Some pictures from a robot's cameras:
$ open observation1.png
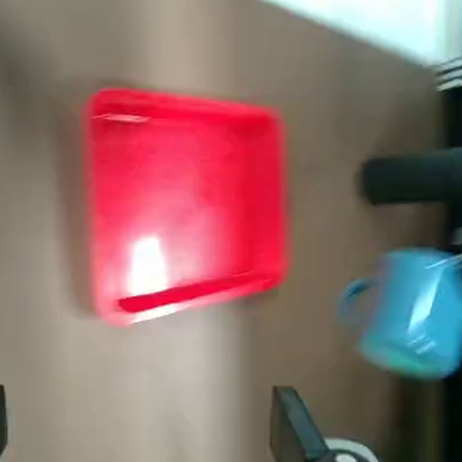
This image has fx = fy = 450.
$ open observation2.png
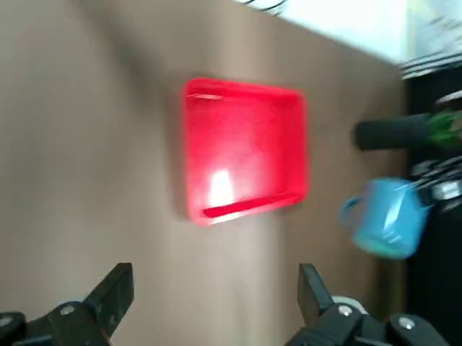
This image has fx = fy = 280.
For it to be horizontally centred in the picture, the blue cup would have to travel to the left.
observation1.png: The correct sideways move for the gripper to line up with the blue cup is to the right.
